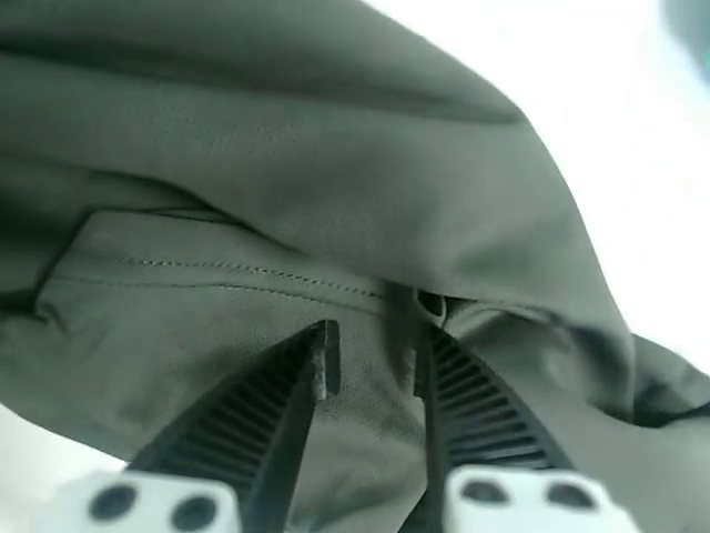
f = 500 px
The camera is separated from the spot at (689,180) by 0.141 m.
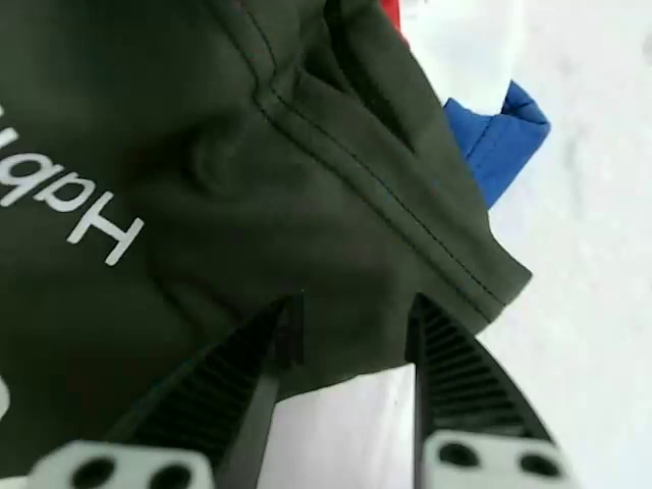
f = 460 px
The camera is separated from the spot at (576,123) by 0.166 m.
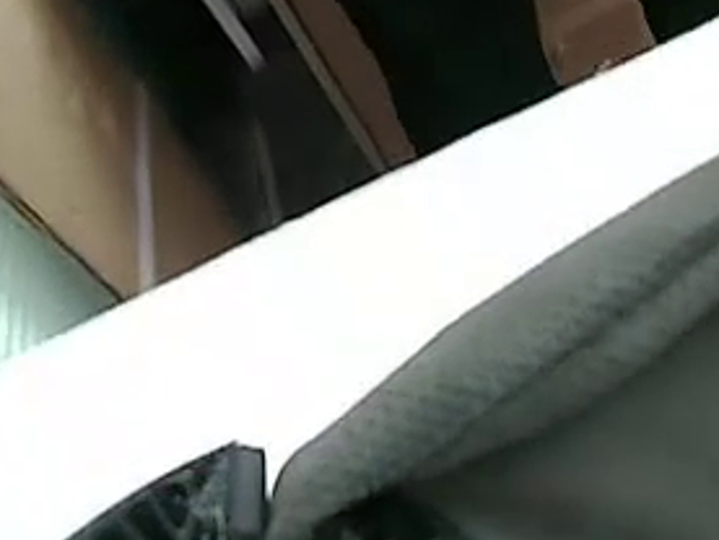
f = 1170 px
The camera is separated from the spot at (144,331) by 0.561 m.
